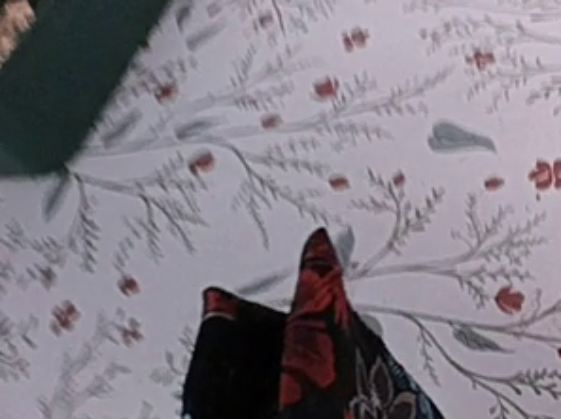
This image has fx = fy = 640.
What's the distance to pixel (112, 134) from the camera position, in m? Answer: 0.378 m.
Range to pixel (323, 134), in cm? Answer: 31.1 cm.
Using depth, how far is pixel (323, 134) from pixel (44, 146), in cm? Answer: 16.3 cm.
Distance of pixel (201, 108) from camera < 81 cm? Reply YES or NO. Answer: YES.
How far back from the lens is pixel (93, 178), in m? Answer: 0.361 m.
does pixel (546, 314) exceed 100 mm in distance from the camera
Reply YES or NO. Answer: YES.
